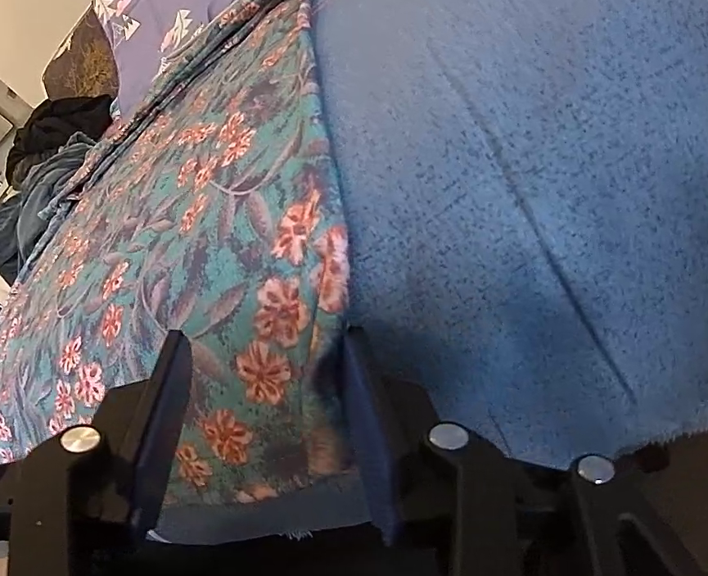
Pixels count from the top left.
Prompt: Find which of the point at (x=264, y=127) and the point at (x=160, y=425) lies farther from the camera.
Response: point at (x=264, y=127)

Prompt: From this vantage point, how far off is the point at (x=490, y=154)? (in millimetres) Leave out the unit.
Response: 113

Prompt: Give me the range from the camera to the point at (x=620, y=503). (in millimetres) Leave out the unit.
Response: 69

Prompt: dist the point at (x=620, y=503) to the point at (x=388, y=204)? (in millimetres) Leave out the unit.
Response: 89

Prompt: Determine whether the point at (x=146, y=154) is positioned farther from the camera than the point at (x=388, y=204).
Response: yes

